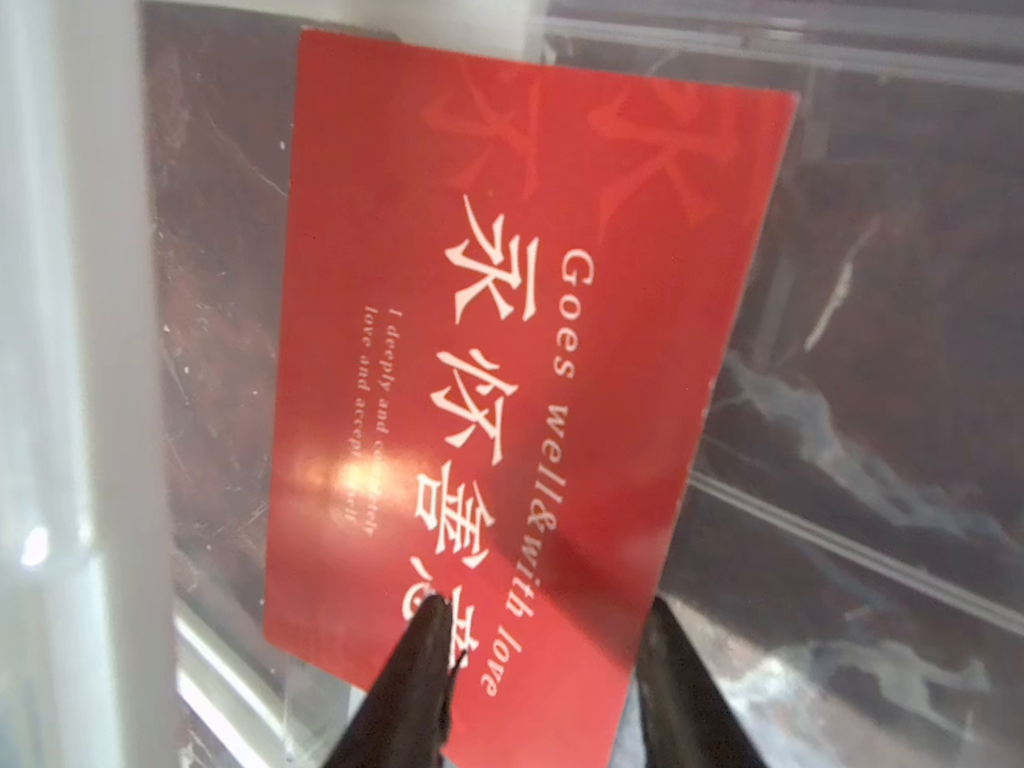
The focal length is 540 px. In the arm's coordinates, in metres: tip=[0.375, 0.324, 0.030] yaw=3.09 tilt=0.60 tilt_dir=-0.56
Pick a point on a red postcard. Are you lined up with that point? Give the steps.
Red postcard: pixel (518, 360)
Going straight down, the gripper lands at: (543, 615)
Offset right in the image ≈ -0.005 m
Offset up in the image ≈ 0.043 m
Image right, in the arm's axes = (cos(yaw), sin(yaw)) = (cos(3.09), sin(3.09)) = (-0.999, 0.052)
Image up, in the arm's axes = (-sin(yaw), cos(yaw)) = (-0.052, -0.999)
Move = offset right · image right + offset up · image up = -0.005 · (-0.999, 0.052) + 0.043 · (-0.052, -0.999) = (0.003, -0.043) m
Target = tip + move = (0.375, 0.324) + (0.003, -0.043) = (0.378, 0.281) m
Distance to move = √(0.003² + (-0.043)²) = 0.043 m
Lined up (within 0.02 m)? 0.043 ≥ 0.02, so no
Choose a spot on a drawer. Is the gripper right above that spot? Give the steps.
Drawer: pixel (950, 57)
Going straight down, the gripper lands at: (543, 615)
Offset right in the image ≈ 0.051 m
Offset up in the image ≈ 0.085 m
Image right, in the arm's axes = (cos(yaw), sin(yaw)) = (cos(3.09), sin(3.09)) = (-0.999, 0.052)
Image up, in the arm's axes = (-sin(yaw), cos(yaw)) = (-0.052, -0.999)
Move = offset right · image right + offset up · image up = 0.051 · (-0.999, 0.052) + 0.085 · (-0.052, -0.999) = (-0.055, -0.082) m
Target = tip + move = (0.375, 0.324) + (-0.055, -0.082) = (0.320, 0.242) m
Distance to move = √((-0.055)² + (-0.082)²) = 0.099 m
Lined up (within 0.02 m)? 0.099 ≥ 0.02, so no
